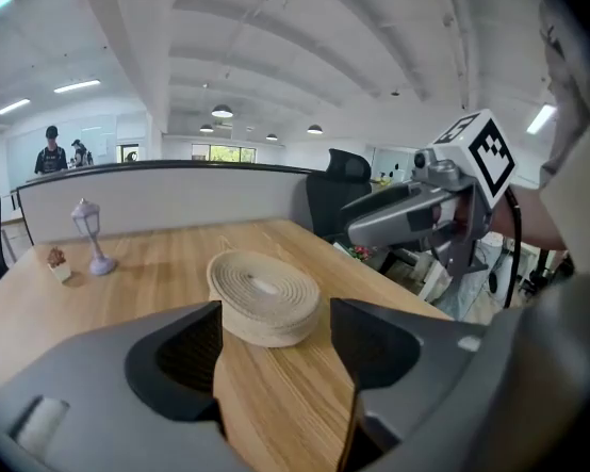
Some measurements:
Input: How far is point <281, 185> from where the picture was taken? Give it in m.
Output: 0.795
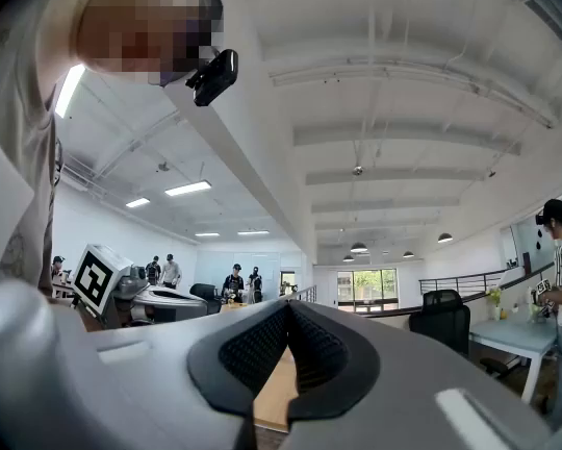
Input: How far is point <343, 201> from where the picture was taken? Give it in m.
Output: 4.845
